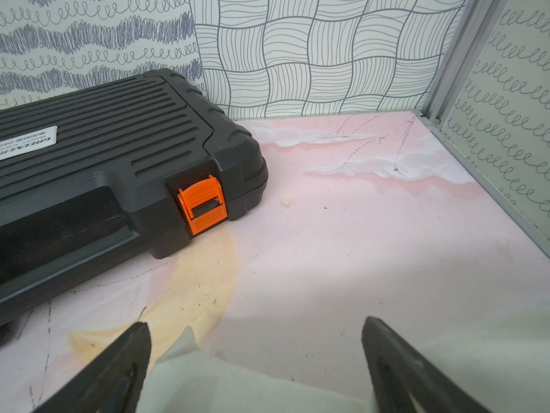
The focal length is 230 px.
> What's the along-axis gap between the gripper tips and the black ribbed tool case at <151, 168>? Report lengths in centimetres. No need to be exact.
Still 12 cm.
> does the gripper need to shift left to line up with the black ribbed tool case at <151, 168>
yes
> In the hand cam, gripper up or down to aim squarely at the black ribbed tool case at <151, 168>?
Up, in the image.
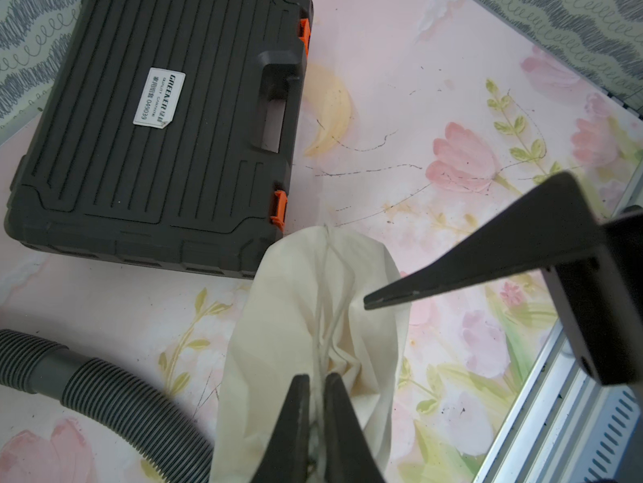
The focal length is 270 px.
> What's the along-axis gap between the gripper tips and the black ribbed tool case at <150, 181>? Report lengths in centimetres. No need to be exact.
Still 21 cm.
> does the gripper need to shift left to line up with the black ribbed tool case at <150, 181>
yes
